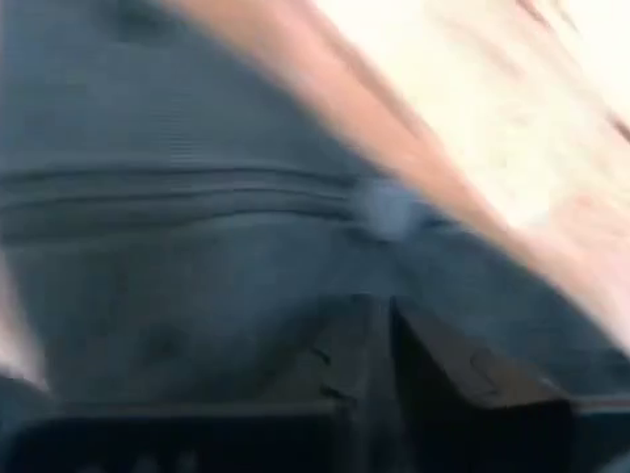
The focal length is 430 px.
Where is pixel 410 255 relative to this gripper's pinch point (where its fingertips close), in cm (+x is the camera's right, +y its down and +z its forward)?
(1.2, -1.3, 2.6)

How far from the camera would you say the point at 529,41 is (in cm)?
10.4

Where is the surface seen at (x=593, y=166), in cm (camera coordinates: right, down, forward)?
(7.7, -1.9, 11.1)

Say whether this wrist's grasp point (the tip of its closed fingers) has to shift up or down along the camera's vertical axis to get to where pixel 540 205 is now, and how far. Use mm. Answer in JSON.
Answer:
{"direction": "up", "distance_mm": 28}

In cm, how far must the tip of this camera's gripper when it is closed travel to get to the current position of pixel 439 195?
4.1

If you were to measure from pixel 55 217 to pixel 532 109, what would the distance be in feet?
0.55

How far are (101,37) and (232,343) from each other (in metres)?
0.11

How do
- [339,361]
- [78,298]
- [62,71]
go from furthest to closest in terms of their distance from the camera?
[78,298]
[62,71]
[339,361]

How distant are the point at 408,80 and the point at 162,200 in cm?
8.9

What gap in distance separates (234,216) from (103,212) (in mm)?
50

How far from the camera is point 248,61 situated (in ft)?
0.41

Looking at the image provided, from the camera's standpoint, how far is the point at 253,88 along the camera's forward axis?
0.13 m

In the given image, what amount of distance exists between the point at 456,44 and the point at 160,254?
0.389ft

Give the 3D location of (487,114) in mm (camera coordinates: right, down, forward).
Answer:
(48, -34, 114)

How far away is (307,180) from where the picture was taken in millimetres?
134

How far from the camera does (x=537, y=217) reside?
12.1 cm

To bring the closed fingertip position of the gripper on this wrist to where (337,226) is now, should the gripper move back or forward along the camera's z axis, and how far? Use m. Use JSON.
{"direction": "forward", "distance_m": 0.029}

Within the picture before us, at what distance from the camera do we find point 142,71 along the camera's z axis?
0.13 meters

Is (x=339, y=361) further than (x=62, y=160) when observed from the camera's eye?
No

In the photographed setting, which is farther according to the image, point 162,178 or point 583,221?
point 162,178

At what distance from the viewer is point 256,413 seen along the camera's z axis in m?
0.03

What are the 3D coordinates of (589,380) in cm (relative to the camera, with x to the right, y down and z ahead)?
(9.4, 4.9, 13.6)

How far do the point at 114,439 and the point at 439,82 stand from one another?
11.0 cm

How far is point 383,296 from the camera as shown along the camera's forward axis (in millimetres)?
141

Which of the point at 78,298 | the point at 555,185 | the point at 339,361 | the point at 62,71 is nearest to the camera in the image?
the point at 339,361

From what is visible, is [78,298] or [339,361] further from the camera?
[78,298]

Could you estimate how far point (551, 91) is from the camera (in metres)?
0.11
